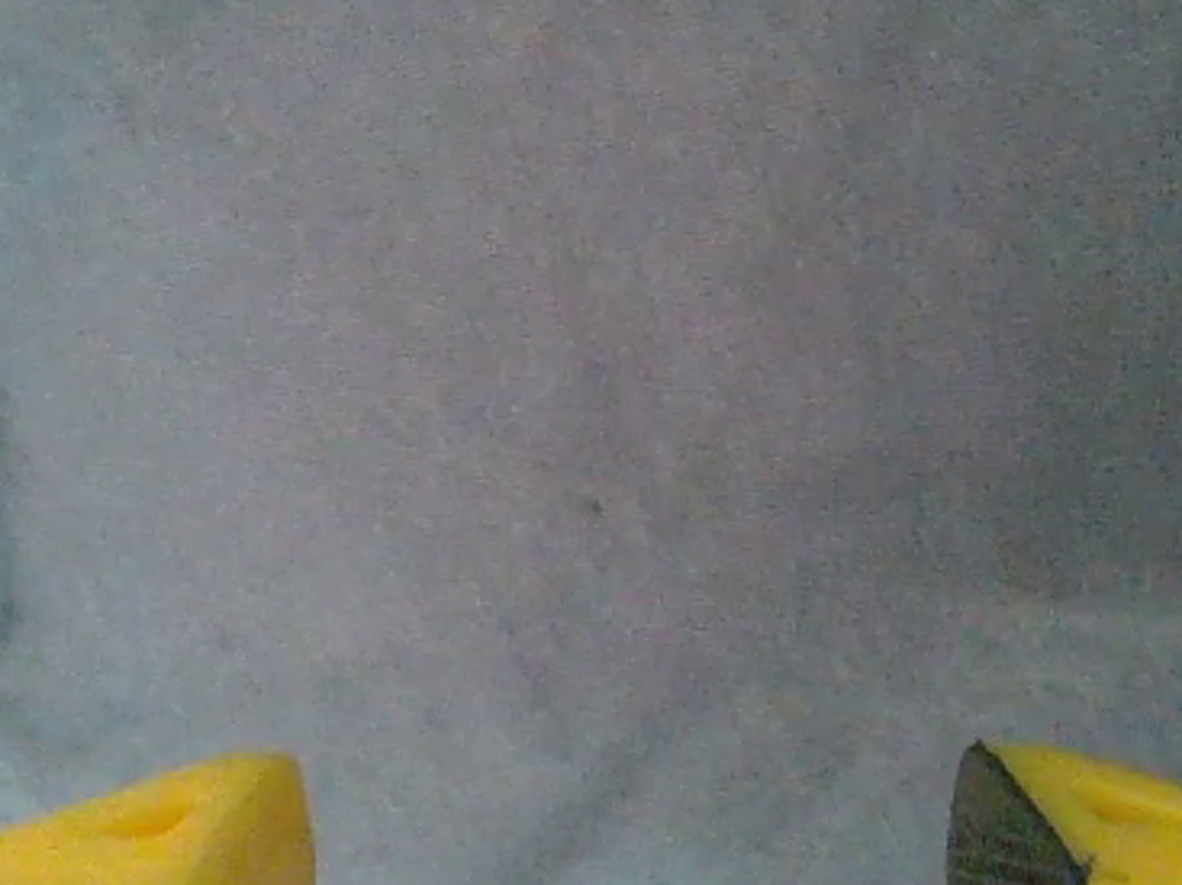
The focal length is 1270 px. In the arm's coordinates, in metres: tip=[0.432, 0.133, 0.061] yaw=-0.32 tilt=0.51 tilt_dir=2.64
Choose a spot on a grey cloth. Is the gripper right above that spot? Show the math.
Grey cloth: pixel (787, 181)
Where the gripper would land: (848, 531)
Offset right in the picture ≈ -0.007 m
Offset up in the picture ≈ 0.037 m
Picture right, in the arm's axes = (cos(yaw), sin(yaw)) = (cos(-0.32), sin(-0.32)) = (0.949, -0.315)
Picture up, in the arm's axes = (-sin(yaw), cos(yaw)) = (0.315, 0.949)
Move = offset right * picture right + offset up * picture up = -0.007 * (0.949, -0.315) + 0.037 * (0.315, 0.949) = (0.005, 0.037) m
Goal = tip + move = (0.432, 0.133) + (0.005, 0.037) = (0.437, 0.170) m
Distance to move = sqrt(0.005^2 + 0.037^2) = 0.037 m
Lined up (within 0.02 m)? 0.037 >= 0.02, so no
